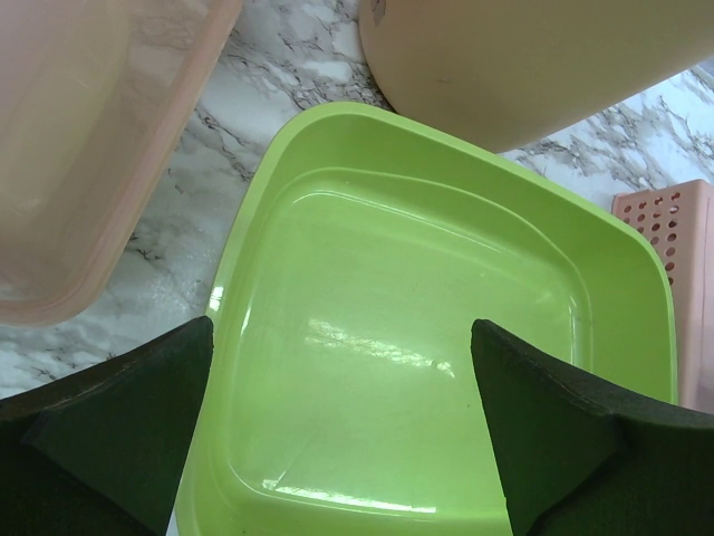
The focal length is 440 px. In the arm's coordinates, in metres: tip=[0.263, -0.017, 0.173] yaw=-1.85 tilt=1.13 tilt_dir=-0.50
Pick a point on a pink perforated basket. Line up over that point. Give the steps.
Pink perforated basket: at (673, 217)
Where the gripper would land: (251, 345)
Gap right in the image ≈ 0.375 m
Gap up in the image ≈ 0.123 m
Image right, in the arm's axes = (cos(yaw), sin(yaw)) = (cos(-1.85), sin(-1.85)) = (-0.276, -0.961)
Image up, in the arm's axes = (-sin(yaw), cos(yaw)) = (0.961, -0.276)
Move = gap right * image right + gap up * image up = 0.375 * (-0.276, -0.961) + 0.123 * (0.961, -0.276) = (0.015, -0.394) m
Target = tip + move = (0.263, -0.017) + (0.015, -0.394) = (0.278, -0.411) m
Length of the move = sqrt(0.015^2 + (-0.394)^2) = 0.394 m
Already lined up (within 0.02 m)? 0.394 >= 0.02, so no
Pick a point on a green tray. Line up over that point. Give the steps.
Green tray: at (385, 233)
Where the gripper would land: (251, 345)
Gap right in the image ≈ 0.099 m
Gap up in the image ≈ 0.089 m
Image right, in the arm's axes = (cos(yaw), sin(yaw)) = (cos(-1.85), sin(-1.85)) = (-0.276, -0.961)
Image up, in the arm's axes = (-sin(yaw), cos(yaw)) = (0.961, -0.276)
Move = gap right * image right + gap up * image up = 0.099 * (-0.276, -0.961) + 0.089 * (0.961, -0.276) = (0.058, -0.120) m
Target = tip + move = (0.263, -0.017) + (0.058, -0.120) = (0.321, -0.137) m
Length of the move = sqrt(0.058^2 + (-0.120)^2) = 0.133 m
Already lined up (within 0.02 m)? 0.133 >= 0.02, so no
